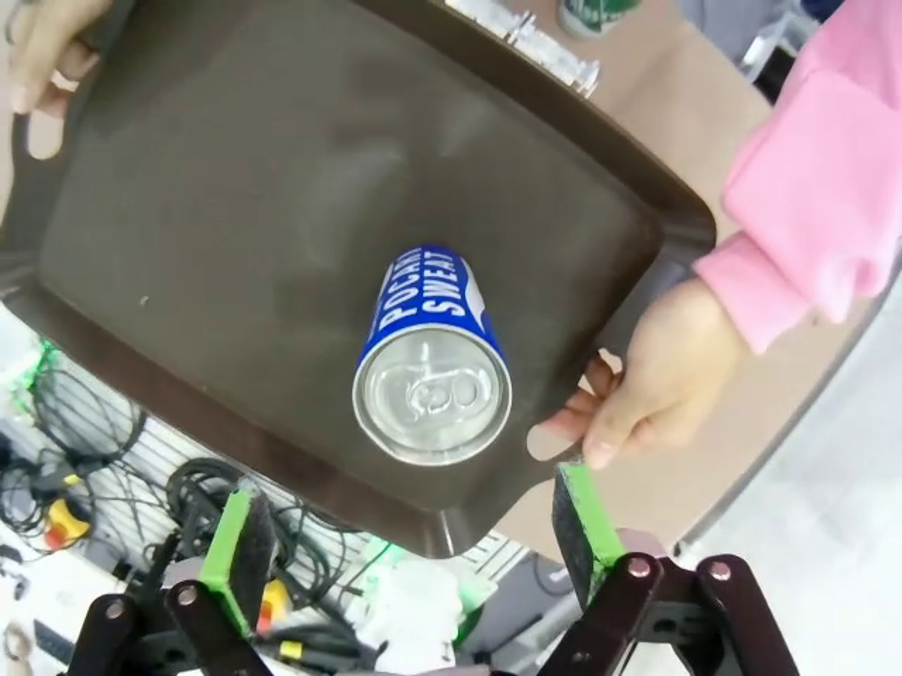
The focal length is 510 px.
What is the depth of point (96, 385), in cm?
66.9
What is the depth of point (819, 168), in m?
0.18
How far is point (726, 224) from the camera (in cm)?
48.9
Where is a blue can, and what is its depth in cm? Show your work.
Pixel: (431, 371)
Edges: (368, 337), (511, 381)
Size in the image = √((511 - 368)² + (381 - 337)²) = 150 px
Real size ≈ 4.6 cm
Distance from the camera = focal length · real size / size in the image = 510 · 4.6 / 150 = 15.6 cm
